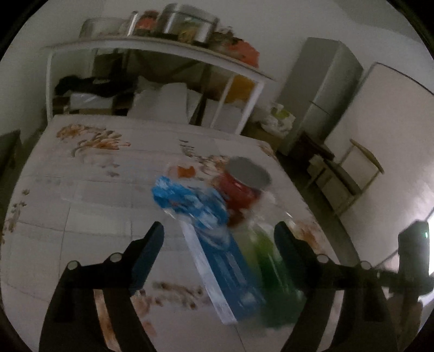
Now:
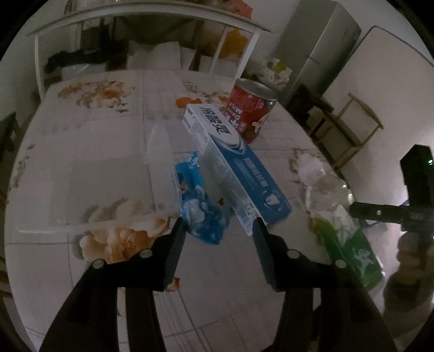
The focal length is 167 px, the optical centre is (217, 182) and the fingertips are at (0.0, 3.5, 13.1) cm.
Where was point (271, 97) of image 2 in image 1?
[261, 186]
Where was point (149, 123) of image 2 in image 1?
[137, 195]
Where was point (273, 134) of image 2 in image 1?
[265, 208]
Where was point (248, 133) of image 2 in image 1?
[235, 218]
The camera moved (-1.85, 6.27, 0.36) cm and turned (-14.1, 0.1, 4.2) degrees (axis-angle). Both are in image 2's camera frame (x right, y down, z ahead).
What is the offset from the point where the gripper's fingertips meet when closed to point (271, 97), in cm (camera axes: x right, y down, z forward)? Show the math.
In image 1: (261, 186)
Lens distortion: too large to triangulate
Depth ≈ 19.4 cm
Right of the camera ≈ 7.2 cm
Down from the camera ≈ -11.4 cm
From the fingertips = (right, down, depth) − fingertips = (7.2, -11.4, 19.4) − (0.0, 3.5, 13.1) = (7.2, -14.9, 6.3) cm
Between the fingers? no
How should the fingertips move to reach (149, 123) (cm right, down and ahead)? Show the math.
In image 1: (137, 195)
Lens distortion: too large to triangulate
Depth ≈ 23.0 cm
Right of the camera ≈ -10.5 cm
Down from the camera ≈ -9.2 cm
From the fingertips = (right, down, depth) − fingertips = (-10.5, -9.2, 23.0) − (0.0, 3.5, 13.1) = (-10.5, -12.7, 9.9) cm
Between the fingers? no
